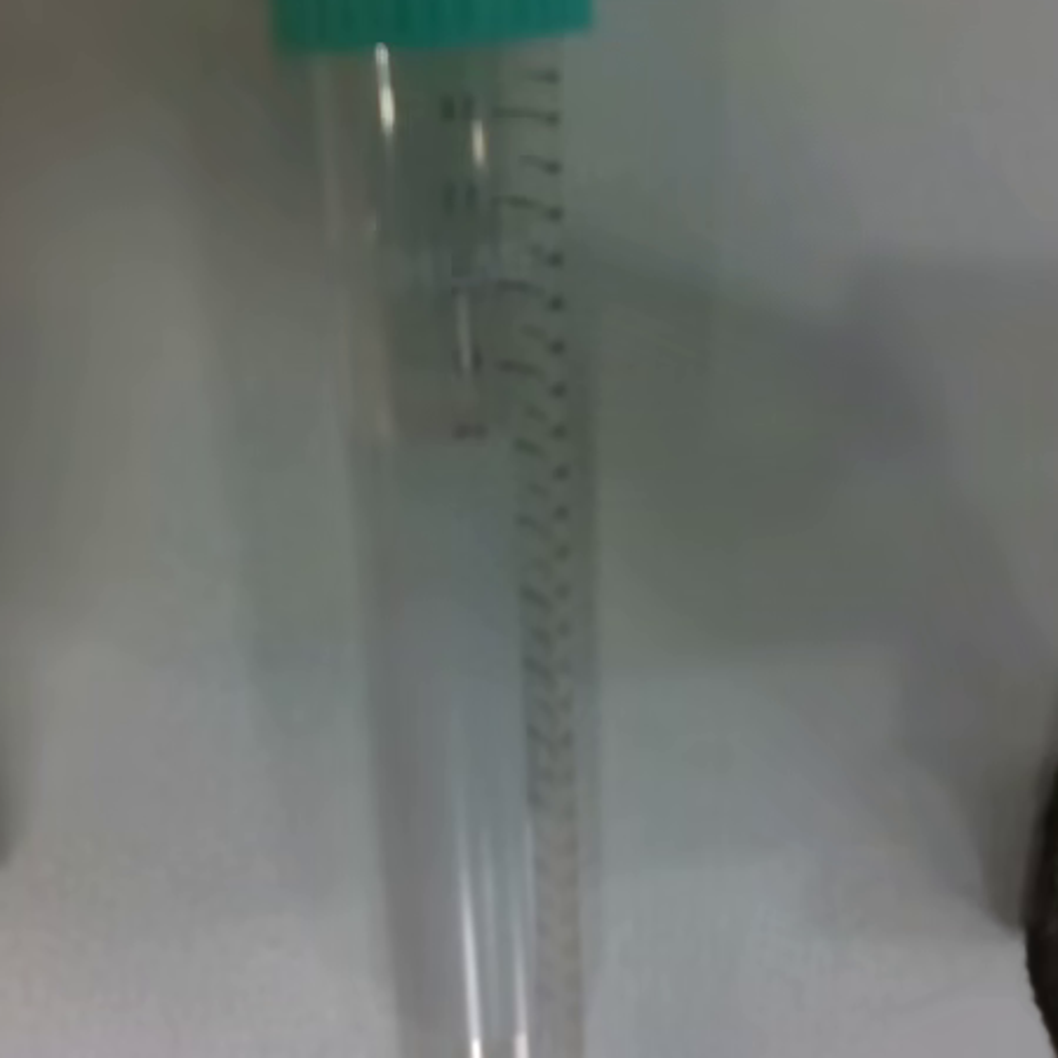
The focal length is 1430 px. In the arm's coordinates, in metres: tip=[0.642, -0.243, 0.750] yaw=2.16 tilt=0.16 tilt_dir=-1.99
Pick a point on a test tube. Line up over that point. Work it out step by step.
Test tube: pixel (466, 520)
Going straight down, the gripper lands at: (490, 773)
Error right in the image ≈ -0.003 m
Error up in the image ≈ 0.025 m
Image right, in the arm's axes = (cos(yaw), sin(yaw)) = (cos(2.16), sin(2.16)) = (-0.556, 0.831)
Image up, in the arm's axes = (-sin(yaw), cos(yaw)) = (-0.831, -0.556)
Move = error right * image right + error up * image up = -0.003 * (-0.556, 0.831) + 0.025 * (-0.831, -0.556) = (-0.019, -0.016) m
Goal = tip + move = (0.642, -0.243) + (-0.019, -0.016) = (0.623, -0.259) m
Length of the move = sqrt((-0.019)^2 + (-0.016)^2) = 0.025 m
Already lined up (within 0.02 m)? 0.025 >= 0.02, so no
